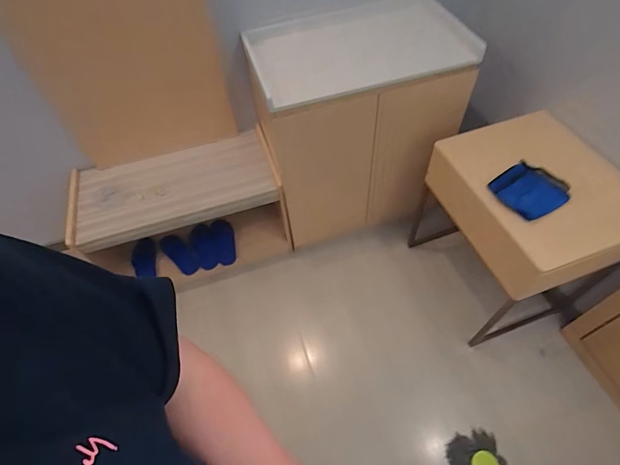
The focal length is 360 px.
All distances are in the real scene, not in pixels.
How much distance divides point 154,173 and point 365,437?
52.52 inches

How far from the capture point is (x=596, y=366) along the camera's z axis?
128.1 centimetres

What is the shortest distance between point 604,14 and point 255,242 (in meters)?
1.484

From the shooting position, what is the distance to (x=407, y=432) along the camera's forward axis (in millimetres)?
1308

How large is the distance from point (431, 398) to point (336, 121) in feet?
3.562

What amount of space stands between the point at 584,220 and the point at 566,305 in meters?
0.562

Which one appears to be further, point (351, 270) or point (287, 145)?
point (351, 270)

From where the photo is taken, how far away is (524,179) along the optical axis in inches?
41.97

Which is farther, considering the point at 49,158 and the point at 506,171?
the point at 49,158

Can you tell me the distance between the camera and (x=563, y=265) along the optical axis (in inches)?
36.96

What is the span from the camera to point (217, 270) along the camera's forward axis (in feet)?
5.325

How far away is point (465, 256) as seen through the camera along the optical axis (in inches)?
60.23

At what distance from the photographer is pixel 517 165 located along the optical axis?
1105mm

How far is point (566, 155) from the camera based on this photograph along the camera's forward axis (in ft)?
3.469

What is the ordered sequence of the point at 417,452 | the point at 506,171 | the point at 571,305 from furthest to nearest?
the point at 571,305 → the point at 417,452 → the point at 506,171

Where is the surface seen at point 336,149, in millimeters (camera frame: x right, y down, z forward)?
(99, -305, 1341)

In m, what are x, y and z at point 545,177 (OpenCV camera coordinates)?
(0.685, -0.161, 1.052)

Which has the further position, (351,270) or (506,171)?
(351,270)

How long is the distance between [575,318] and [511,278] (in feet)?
1.866

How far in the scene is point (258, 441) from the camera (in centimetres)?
41.2

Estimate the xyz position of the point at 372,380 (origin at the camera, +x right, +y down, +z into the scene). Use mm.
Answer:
(258, 610, 1471)

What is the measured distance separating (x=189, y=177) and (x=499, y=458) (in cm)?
152.2

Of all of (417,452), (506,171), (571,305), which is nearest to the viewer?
(506,171)
